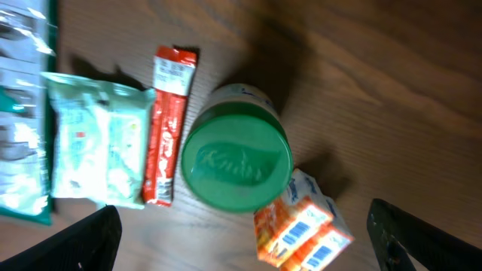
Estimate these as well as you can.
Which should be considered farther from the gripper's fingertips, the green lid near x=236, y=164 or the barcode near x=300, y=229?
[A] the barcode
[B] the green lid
[A] the barcode
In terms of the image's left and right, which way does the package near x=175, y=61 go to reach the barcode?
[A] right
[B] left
[A] right
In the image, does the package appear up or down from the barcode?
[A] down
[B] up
[B] up
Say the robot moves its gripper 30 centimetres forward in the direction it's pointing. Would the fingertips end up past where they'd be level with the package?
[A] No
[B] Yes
[B] Yes
